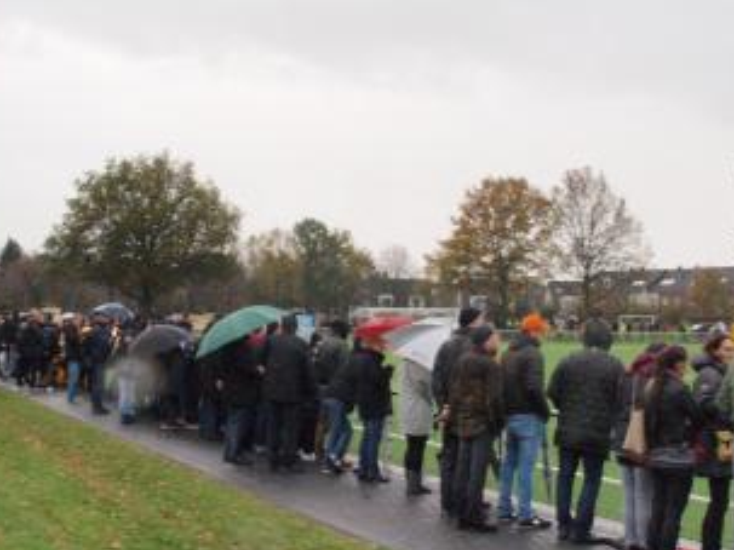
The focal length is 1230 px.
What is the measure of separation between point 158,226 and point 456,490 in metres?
49.3

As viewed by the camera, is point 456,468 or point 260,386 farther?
point 260,386

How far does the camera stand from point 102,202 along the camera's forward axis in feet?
195

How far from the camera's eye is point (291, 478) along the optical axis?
48.4 feet

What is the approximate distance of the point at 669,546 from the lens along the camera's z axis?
911 cm

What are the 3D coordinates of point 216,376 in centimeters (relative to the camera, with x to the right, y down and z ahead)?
(-220, 149, 1811)

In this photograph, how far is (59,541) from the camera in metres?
9.94

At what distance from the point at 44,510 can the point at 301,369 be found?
4499 millimetres

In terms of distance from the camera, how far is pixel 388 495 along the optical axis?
44.5 ft

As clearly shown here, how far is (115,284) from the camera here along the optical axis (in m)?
61.0

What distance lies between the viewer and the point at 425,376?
13825 millimetres

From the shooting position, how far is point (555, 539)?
10946mm

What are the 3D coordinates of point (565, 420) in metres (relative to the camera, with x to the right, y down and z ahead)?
(1.73, 1.27, 10.73)

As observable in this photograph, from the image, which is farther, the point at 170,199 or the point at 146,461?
the point at 170,199

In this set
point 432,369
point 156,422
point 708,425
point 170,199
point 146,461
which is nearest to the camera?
point 708,425

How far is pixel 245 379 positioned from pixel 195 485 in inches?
86.6

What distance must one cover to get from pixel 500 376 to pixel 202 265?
50226 mm

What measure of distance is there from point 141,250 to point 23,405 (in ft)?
117

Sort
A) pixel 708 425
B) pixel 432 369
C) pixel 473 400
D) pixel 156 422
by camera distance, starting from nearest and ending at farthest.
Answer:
1. pixel 708 425
2. pixel 473 400
3. pixel 432 369
4. pixel 156 422

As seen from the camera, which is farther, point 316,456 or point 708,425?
point 316,456

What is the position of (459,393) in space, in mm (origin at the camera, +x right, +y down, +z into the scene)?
(846, 1092, 11315)

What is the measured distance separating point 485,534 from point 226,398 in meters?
5.60

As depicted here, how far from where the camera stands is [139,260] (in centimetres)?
5934
